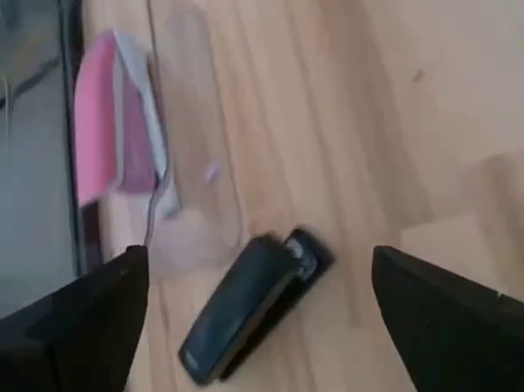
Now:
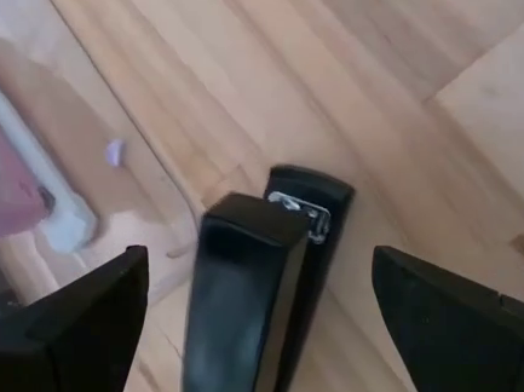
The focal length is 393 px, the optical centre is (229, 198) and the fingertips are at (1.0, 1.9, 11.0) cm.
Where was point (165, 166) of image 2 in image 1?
[236, 194]
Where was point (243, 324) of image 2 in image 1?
[234, 314]
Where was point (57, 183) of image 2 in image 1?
[166, 174]
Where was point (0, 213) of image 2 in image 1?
[131, 181]
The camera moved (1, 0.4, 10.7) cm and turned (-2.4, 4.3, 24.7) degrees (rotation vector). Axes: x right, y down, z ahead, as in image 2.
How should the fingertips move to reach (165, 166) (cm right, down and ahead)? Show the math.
Match in image 1: (236, 194)
Lens distortion: small
Without the rotation = (236, 194) rotated by (2.4, -4.3, -24.7) degrees = (202, 182)
Parallax in x = 202 - 165 = 37 px
Pixels from centre = 202 - 229 = -27 px
Depth = (focal length · move right - pixels from centre · move ahead) / parallax = (393 · 1 - (-27) · 10.7) / 37 = (393 - (-288.9)) / 37 = 681.9 / 37 = 18.4 cm
Right of the camera = (x - centre x) · depth / focal length = (165 - 229) · 18.4 / 393 = -3.0 cm
Down from the camera = (y - centre y) · depth / focal length = (166 - 198) · 18.4 / 393 = -1.5 cm
Offset = (right, down, depth) - fingertips = (-3.0, -1.5, 18.4) - (1.0, 1.9, 11.0) = (-4.0, -3.4, 7.4) cm
If I closed now, would that point be between the fingertips? no
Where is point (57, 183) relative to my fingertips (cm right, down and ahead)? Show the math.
Match in image 1: (166, 174)
Lens distortion: small
Without the rotation = (166, 174) rotated by (2.4, -4.3, -24.7) degrees = (128, 193)
Parallax in x = 128 - 57 = 71 px
Pixels from centre = 128 - 229 = -101 px
Depth = (focal length · move right - pixels from centre · move ahead) / parallax = (393 · 1 - (-101) · 10.7) / 71 = (393 - (-1080.7)) / 71 = 1473.7 / 71 = 20.8 cm
Right of the camera = (x - centre x) · depth / focal length = (57 - 229) · 20.8 / 393 = -9.1 cm
Down from the camera = (y - centre y) · depth / focal length = (183 - 198) · 20.8 / 393 = -0.8 cm
Offset = (right, down, depth) - fingertips = (-9.1, -0.8, 20.8) - (1.0, 1.9, 11.0) = (-10.1, -2.7, 9.8) cm
If I closed now, would that point be between the fingertips? no
